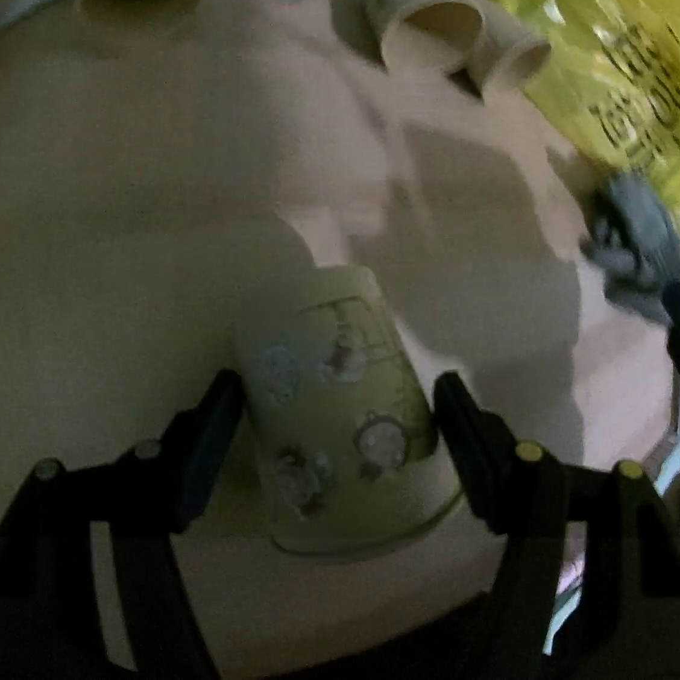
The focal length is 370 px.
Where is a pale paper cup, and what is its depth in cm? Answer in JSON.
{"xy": [338, 403], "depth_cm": 9.3}
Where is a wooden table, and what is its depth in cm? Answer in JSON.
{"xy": [109, 186], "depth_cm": 14.2}
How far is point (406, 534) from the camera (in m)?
0.080
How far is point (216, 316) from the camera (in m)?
0.150
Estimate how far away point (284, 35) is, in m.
0.193
